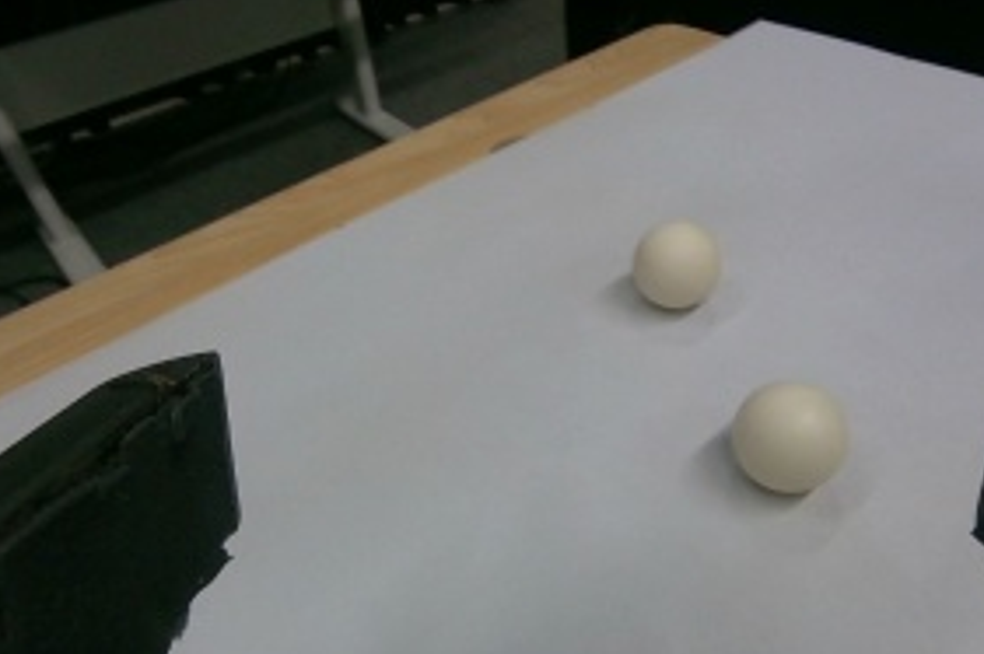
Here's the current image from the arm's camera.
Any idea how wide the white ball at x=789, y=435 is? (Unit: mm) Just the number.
37
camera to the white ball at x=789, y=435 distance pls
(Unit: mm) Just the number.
258
